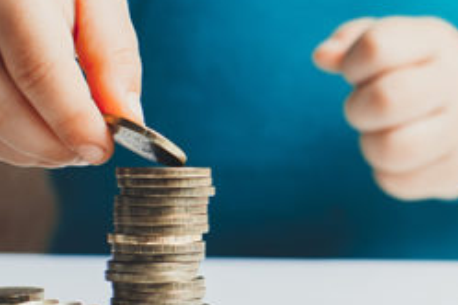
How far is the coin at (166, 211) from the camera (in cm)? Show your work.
Endpoints: (113, 211), (207, 211)
True size ≈ 2.5 cm
Size in pixels = 207 − 113 = 94 px
Focal length ≈ 2050 px
Distance from the camera = focal length × true size ÷ size in pixels = 2050 × 2.5 ÷ 94 = 54.5 cm
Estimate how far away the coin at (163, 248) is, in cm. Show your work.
Endpoints: (110, 250), (205, 247)
True size ≈ 2.5 cm
Size in pixels = √((205 − 110)² + (250 − 247)²) = 95 px
Distance from the camera = focal length × true size ÷ size in pixels = 2050 × 2.5 ÷ 95 = 53.9 cm
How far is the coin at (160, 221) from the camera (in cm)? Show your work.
Endpoints: (113, 219), (208, 220)
True size ≈ 2.5 cm
Size in pixels = √((208 − 113)² + (220 − 219)²) = 95 px
Distance from the camera = focal length × true size ÷ size in pixels = 2050 × 2.5 ÷ 95 = 53.9 cm
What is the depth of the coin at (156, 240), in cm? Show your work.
Endpoints: (107, 239), (203, 240)
True size ≈ 2.5 cm
Size in pixels = √((203 − 107)² + (240 − 239)²) = 96 px
Distance from the camera = focal length × true size ÷ size in pixels = 2050 × 2.5 ÷ 96 = 53.4 cm
